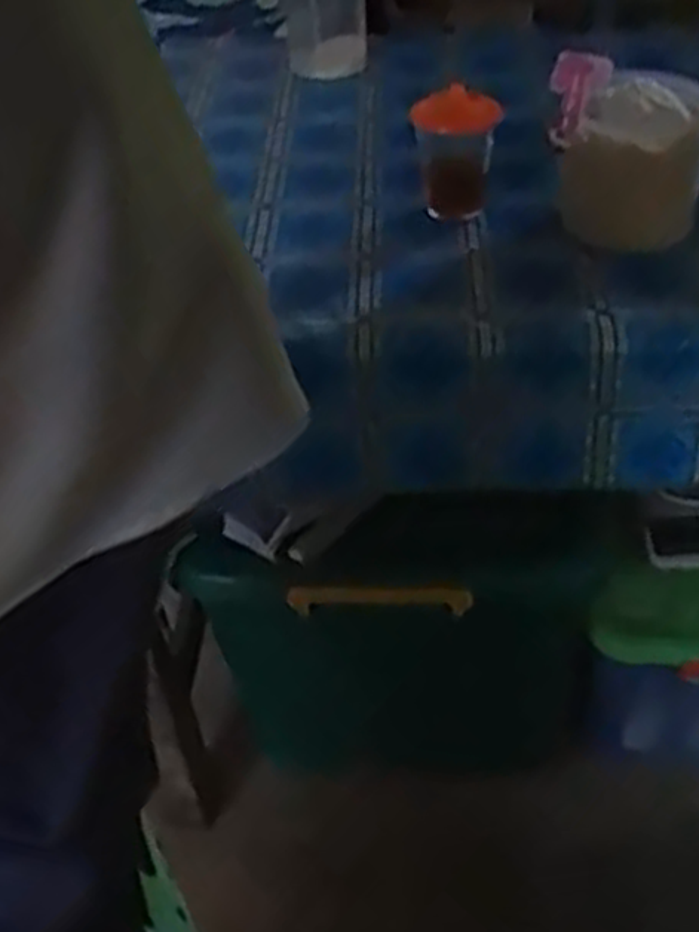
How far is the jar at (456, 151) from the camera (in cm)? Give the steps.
Opposite edges: (456, 82), (456, 219)
True span ≈ 12.4 cm
Apparent span = 219 - 82 = 137 px
Focal length ≈ 1070 px
Depth = focal length × true span / apparent span = 1070 × 12.4 / 137 = 96.8 cm
